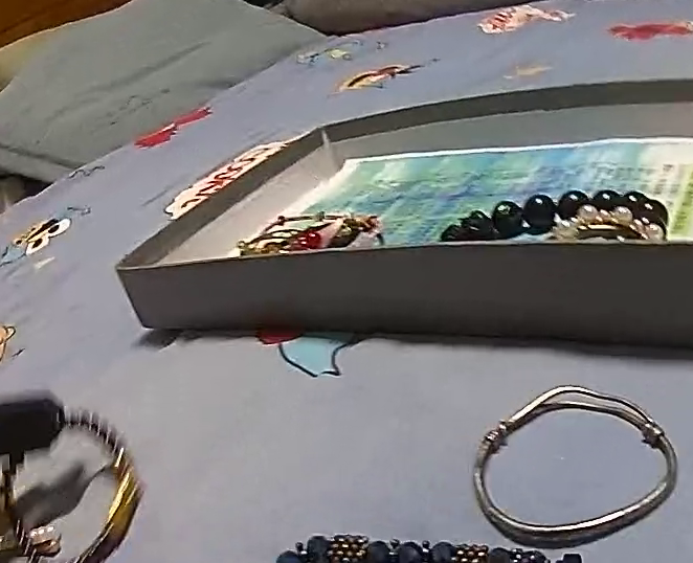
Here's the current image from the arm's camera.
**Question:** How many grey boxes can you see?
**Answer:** You can see one grey box.

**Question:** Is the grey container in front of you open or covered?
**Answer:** Open, with no lid on

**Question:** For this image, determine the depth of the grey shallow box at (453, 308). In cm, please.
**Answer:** Roughly 20.5 cm

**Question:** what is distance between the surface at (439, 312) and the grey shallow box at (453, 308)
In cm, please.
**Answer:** Roughly 0.6 cm

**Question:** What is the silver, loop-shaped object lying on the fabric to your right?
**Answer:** Bracelet

